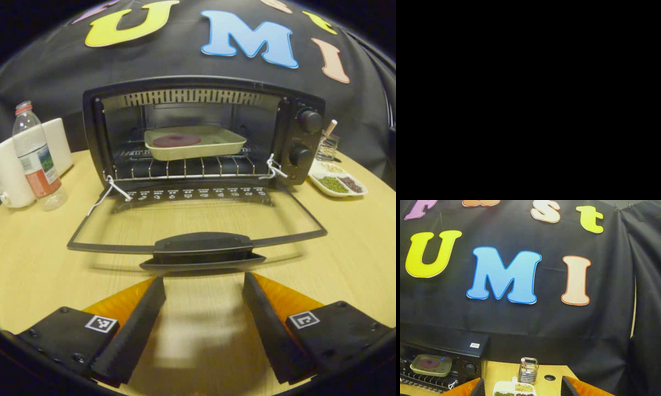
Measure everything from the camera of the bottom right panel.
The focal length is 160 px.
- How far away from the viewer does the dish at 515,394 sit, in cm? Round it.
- 44 cm
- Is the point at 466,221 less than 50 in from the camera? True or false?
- True
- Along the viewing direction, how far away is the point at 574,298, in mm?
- 773 mm
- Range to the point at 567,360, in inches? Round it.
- 30 in
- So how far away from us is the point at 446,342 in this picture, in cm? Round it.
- 45 cm
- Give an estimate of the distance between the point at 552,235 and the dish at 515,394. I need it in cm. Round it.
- 84 cm
